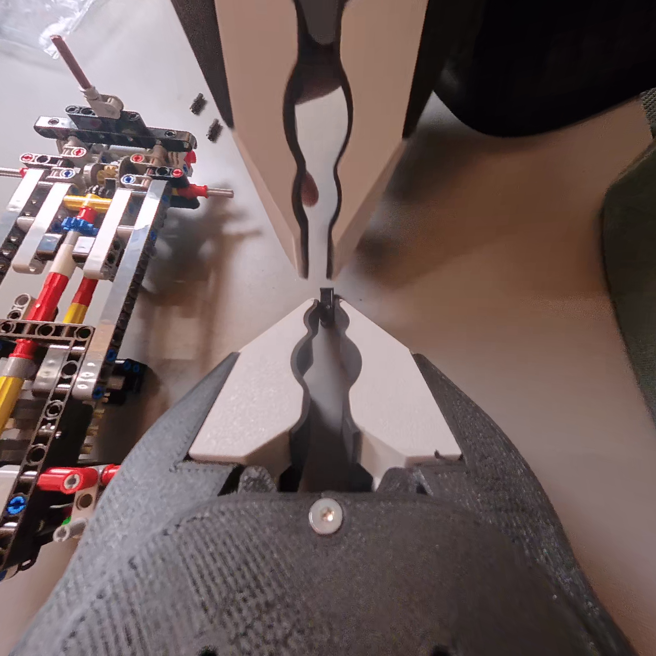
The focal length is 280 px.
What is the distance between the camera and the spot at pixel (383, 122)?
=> 0.10 meters.
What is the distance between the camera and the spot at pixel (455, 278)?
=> 0.15 meters.
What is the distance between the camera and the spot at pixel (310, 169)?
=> 0.19 meters.
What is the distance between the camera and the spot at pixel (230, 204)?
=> 0.19 meters.
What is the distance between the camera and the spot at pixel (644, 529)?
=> 0.11 meters.
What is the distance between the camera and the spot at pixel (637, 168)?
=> 0.14 meters.
